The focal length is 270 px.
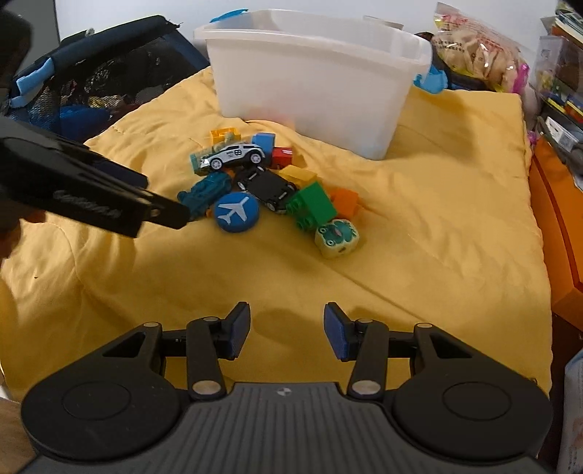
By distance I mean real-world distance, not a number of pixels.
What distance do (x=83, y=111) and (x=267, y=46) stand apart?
0.70 m

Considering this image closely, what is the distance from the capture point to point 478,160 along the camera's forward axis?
311 mm

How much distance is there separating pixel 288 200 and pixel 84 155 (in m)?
0.16

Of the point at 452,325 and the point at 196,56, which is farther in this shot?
the point at 196,56

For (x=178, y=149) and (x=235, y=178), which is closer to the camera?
(x=235, y=178)

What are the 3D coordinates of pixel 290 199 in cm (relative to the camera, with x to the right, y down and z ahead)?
(0.0, -3.7, 21.1)

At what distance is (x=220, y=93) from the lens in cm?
31.3

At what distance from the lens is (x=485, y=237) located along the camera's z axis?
222 millimetres

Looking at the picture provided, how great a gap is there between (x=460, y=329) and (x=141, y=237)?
0.876 ft

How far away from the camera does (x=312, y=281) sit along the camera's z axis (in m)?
0.19

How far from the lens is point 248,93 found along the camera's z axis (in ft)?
0.97

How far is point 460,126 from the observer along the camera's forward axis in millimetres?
344

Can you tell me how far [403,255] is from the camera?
0.683ft

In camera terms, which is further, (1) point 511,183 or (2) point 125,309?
(1) point 511,183

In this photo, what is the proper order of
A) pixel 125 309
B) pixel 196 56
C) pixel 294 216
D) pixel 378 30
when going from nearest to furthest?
pixel 125 309, pixel 294 216, pixel 378 30, pixel 196 56

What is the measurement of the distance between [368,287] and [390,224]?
68 millimetres

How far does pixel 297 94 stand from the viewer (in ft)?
0.88

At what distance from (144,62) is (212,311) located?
1074 millimetres

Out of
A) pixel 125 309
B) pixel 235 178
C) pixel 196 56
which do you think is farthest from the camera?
pixel 196 56

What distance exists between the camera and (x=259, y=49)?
0.765ft

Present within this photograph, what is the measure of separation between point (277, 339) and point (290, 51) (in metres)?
0.26

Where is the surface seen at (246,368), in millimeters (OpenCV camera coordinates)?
(-26, 73, 151)

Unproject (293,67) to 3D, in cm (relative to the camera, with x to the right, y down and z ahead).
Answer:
(0.4, -18.7, 24.0)
